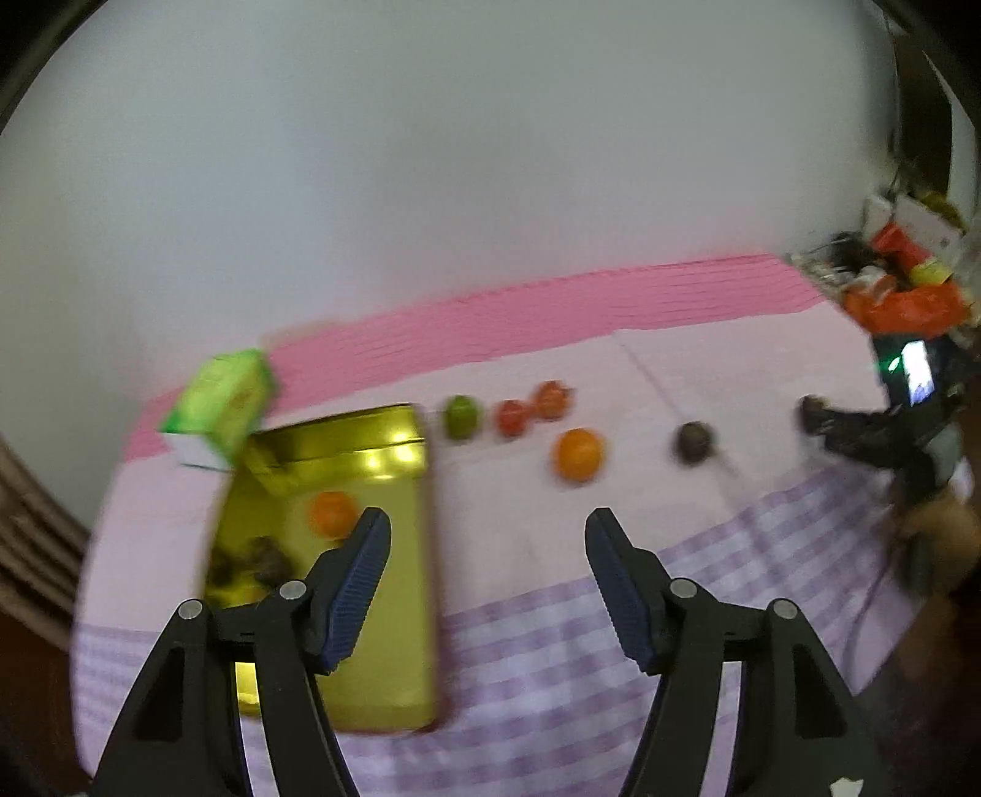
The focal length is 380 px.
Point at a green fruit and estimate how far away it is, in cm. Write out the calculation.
Position in the image: (461, 416)
Opposite edges: (461, 395), (461, 441)
Apparent size = 441 - 395 = 46 px
True size: about 3.9 cm
Depth = focal length * true size / apparent size = 380 * 3.9 / 46 = 32.2 cm
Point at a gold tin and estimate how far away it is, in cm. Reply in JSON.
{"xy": [392, 613], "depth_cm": 22.3}
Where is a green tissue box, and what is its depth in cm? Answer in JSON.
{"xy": [220, 399], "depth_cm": 31.2}
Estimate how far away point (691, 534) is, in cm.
23.6
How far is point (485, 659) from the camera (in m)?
0.20
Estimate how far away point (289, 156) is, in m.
0.31
